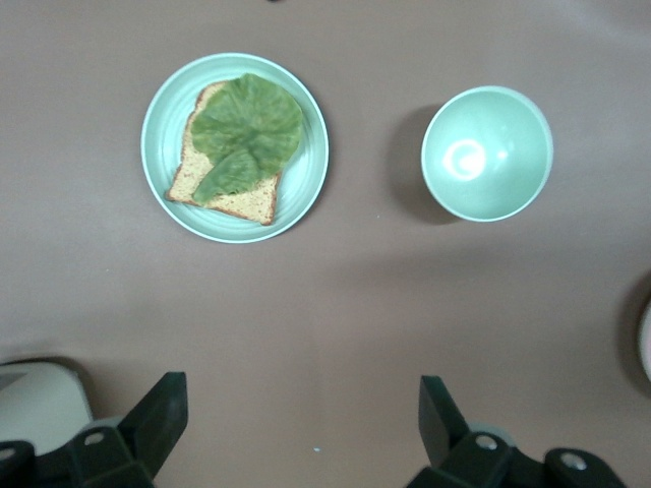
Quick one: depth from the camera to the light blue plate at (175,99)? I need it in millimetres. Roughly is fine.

425 mm

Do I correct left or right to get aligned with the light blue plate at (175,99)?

Left

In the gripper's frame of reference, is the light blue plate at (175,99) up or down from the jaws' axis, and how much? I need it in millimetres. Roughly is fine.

Up: 201 mm

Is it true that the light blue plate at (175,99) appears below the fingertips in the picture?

No

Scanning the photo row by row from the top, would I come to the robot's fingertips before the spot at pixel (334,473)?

Yes

